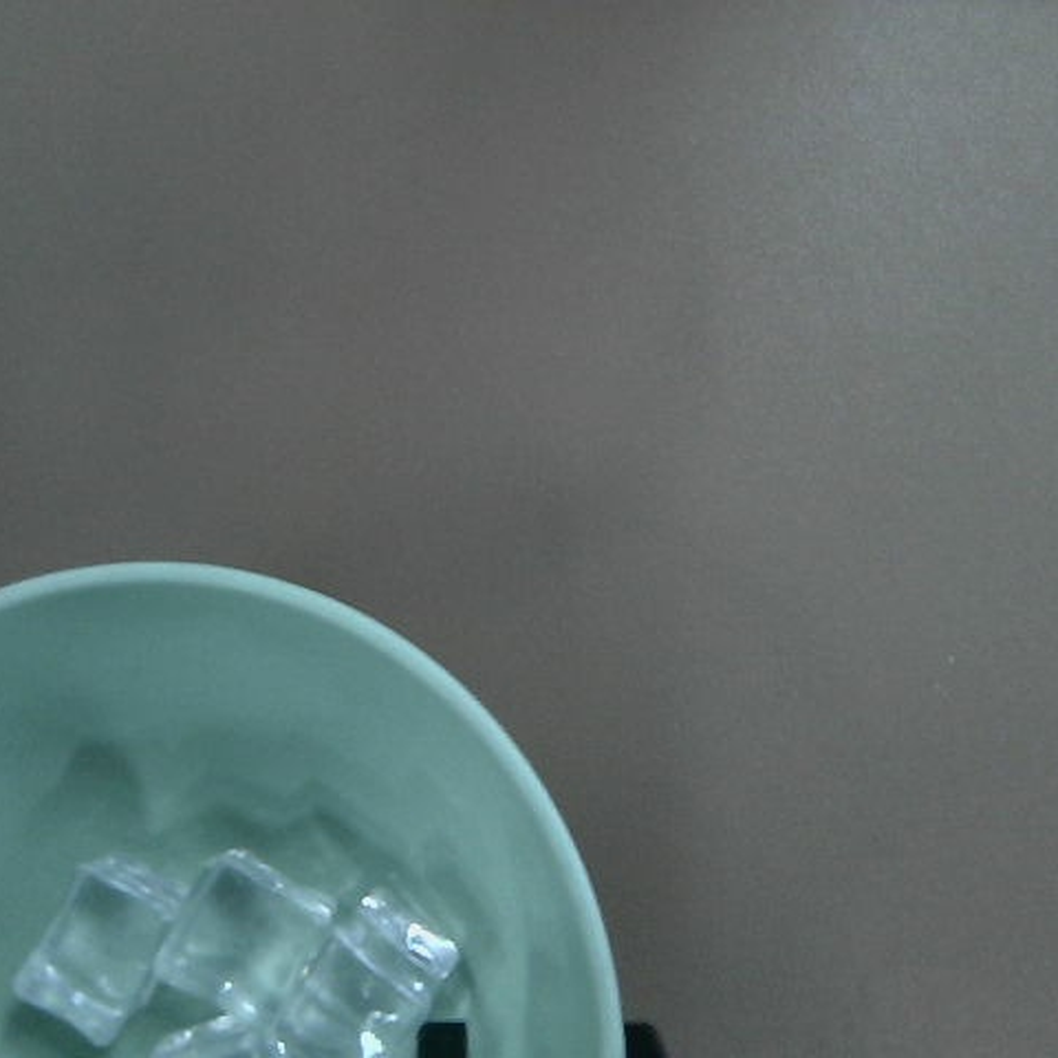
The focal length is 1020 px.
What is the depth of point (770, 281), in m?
0.207
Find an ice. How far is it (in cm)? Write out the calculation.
Pixel: (84, 975)
Edges: (55, 917), (154, 975)
Size in the image = √((154 − 55)² + (975 − 917)²) = 115 px
Actual size ≈ 2.1 cm
Distance = focal length × actual size ÷ size in the image = 1020 × 2.1 ÷ 115 = 18.6 cm
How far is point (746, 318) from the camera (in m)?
0.206
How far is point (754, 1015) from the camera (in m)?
0.180
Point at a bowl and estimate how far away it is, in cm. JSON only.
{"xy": [168, 715], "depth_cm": 18.0}
